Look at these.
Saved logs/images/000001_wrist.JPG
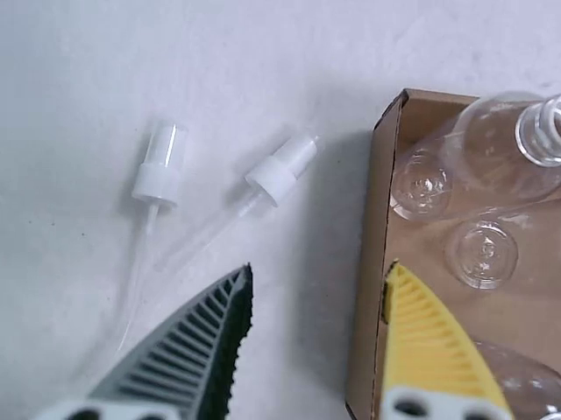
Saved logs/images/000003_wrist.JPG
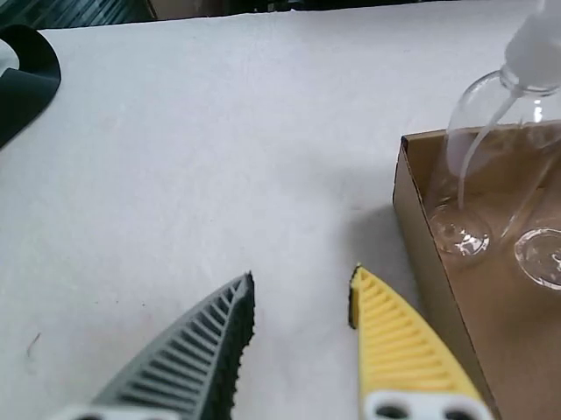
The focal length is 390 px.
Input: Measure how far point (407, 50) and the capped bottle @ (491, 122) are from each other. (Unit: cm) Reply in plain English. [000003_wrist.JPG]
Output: Around 24.8cm.
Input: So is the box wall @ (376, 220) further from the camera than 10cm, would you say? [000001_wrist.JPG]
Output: yes
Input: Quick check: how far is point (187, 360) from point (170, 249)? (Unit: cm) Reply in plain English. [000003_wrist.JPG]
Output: ~16.8cm
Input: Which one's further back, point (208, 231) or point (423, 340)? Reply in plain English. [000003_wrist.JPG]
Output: Point (208, 231) sits farther back.
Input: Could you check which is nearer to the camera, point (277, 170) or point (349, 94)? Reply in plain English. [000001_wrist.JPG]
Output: Point (277, 170) is the nearer one.
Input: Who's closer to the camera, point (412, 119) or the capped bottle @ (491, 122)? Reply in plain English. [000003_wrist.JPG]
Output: The capped bottle @ (491, 122), it seems.
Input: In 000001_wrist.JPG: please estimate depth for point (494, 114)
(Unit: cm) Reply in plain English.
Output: Close to 13.8cm.
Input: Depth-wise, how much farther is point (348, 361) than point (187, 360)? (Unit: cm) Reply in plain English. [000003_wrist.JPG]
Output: The gap is 10.7cm.
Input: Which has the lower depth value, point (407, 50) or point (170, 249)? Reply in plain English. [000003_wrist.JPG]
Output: Point (170, 249).
